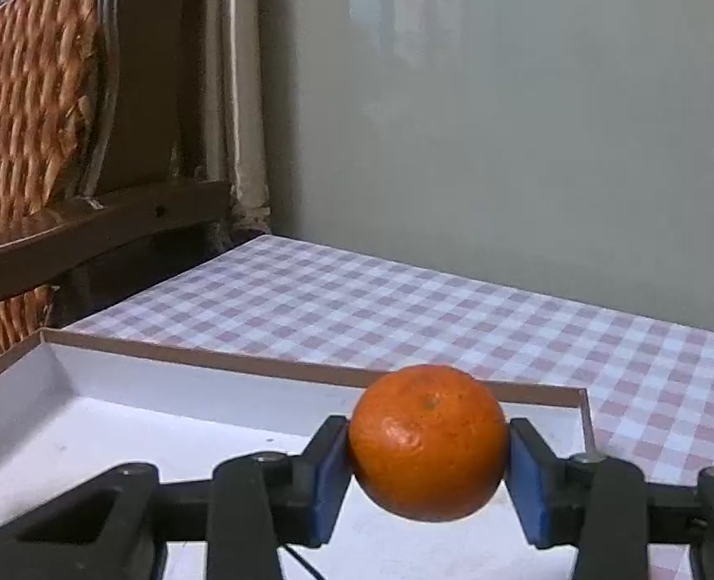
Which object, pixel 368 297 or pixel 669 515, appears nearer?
pixel 669 515

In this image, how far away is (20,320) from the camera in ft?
2.203

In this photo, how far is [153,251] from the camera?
62.7 cm

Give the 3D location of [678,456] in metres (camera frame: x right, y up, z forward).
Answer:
(0.170, -0.091, 0.290)

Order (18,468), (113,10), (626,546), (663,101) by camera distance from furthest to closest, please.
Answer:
(113,10) → (663,101) → (18,468) → (626,546)

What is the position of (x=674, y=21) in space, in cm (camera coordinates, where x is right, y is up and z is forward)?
(24.2, 21.2, 40.0)

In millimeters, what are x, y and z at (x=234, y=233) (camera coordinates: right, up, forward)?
(-143, 65, 707)

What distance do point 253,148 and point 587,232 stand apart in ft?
1.243

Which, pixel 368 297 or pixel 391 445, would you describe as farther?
pixel 368 297

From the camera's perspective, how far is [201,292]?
536 millimetres

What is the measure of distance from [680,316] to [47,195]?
63.9 centimetres

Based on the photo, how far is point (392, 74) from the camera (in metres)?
0.583

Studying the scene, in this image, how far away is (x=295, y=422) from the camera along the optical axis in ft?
1.073

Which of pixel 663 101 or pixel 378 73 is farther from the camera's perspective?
pixel 378 73

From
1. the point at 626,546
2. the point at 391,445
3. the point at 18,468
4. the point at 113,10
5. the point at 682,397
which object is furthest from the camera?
the point at 113,10

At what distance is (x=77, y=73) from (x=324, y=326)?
0.402 m

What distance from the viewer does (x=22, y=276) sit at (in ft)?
1.601

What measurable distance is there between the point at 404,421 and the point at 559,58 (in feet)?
1.451

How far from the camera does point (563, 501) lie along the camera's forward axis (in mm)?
94

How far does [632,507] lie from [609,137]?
45.4 centimetres

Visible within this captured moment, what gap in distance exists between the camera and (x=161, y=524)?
0.088 metres

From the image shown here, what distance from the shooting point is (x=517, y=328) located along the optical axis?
0.447m

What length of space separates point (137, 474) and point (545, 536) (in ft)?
0.225
